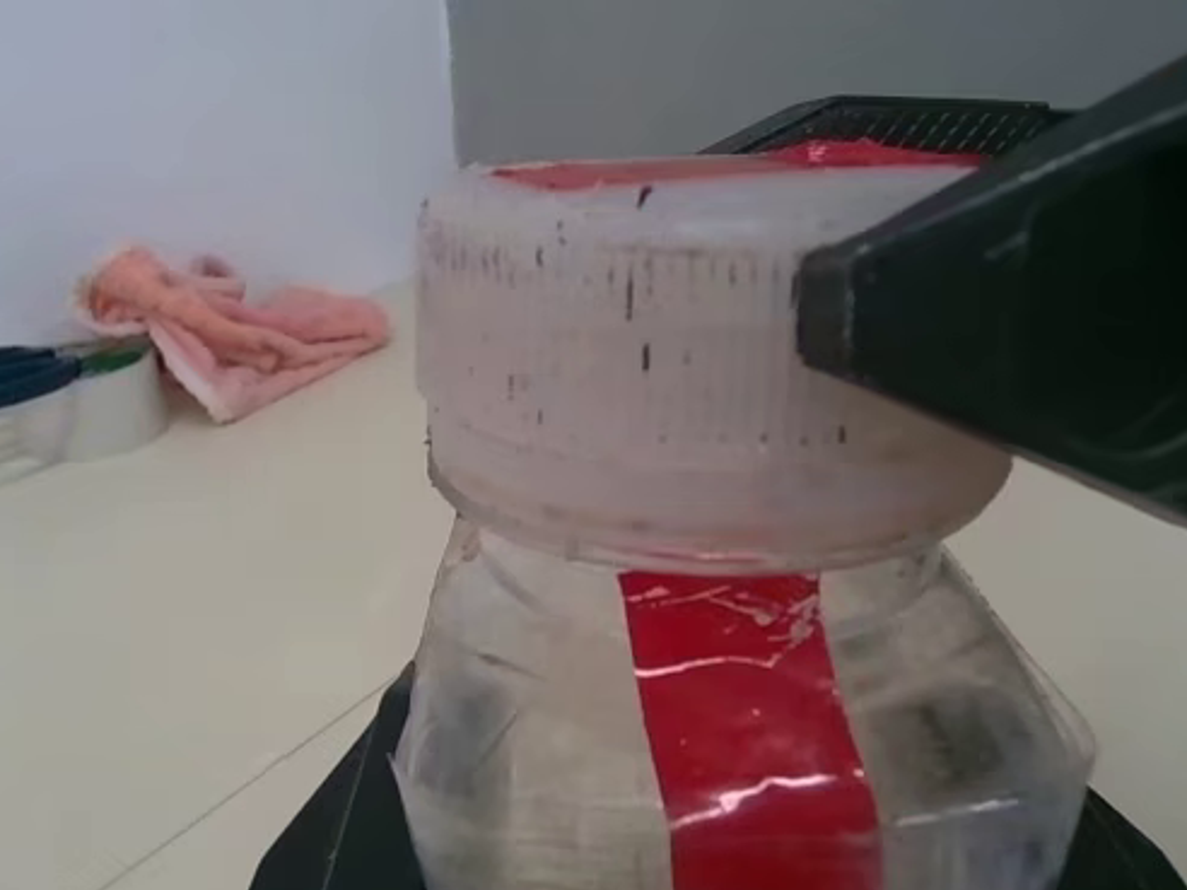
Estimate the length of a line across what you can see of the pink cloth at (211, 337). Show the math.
Real size ~ 14.4 cm
Edges: (79, 302), (330, 370)
Size in pixels = sqrt((330 - 79)**2 + (370 - 302)**2) = 260 px
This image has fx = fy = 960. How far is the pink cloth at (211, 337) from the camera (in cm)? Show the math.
Depth = focal length * real size / size in pixels = 960 * 14.4 / 260 = 53.2 cm
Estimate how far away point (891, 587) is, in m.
0.064
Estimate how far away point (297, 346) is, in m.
0.585
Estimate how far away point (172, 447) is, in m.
0.515
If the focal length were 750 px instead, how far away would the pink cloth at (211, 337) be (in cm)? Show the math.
Depth = focal length * real size / size in pixels = 750 * 14.4 / 260 = 41.5 cm
